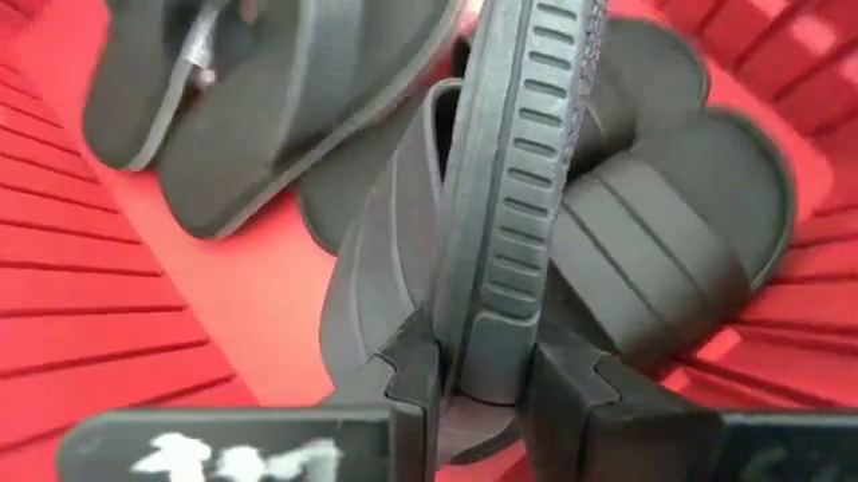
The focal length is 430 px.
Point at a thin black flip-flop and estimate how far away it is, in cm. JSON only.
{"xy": [341, 58], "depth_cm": 23.3}
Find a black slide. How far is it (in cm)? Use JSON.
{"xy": [650, 87], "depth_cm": 25.0}
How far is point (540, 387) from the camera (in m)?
0.076
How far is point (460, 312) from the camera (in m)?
0.080
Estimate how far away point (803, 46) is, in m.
0.226
